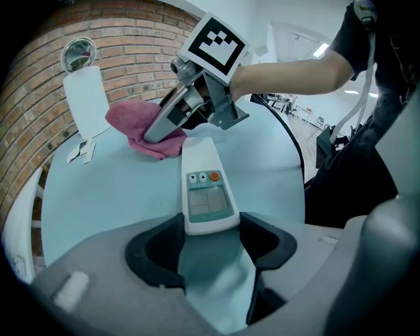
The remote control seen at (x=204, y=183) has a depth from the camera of 10.9 centimeters.
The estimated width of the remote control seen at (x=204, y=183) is 5.3 centimeters.
